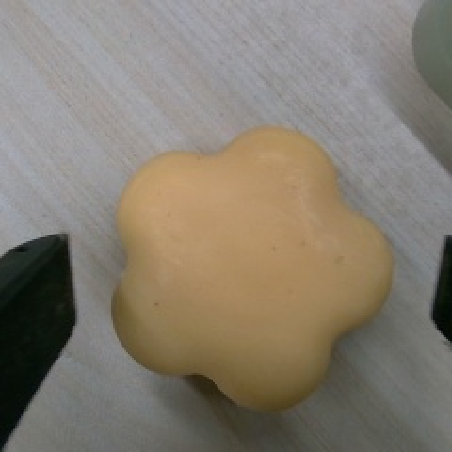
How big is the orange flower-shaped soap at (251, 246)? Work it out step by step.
Physical size: about 6.0 cm
Edges: (154, 370), (325, 155)
Size in pixels = sqrt((325 - 154)^2 + (370 - 155)^2) = 275 px
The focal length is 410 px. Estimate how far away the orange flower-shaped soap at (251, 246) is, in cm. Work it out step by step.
Depth = focal length * physical size / size in pixels = 410 * 6.0 / 275 = 8.9 cm
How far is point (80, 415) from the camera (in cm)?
12.2
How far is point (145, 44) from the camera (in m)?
0.123
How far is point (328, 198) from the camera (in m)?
0.084
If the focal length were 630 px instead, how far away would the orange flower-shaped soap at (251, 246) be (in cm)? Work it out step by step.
Depth = focal length * physical size / size in pixels = 630 * 6.0 / 275 = 13.7 cm
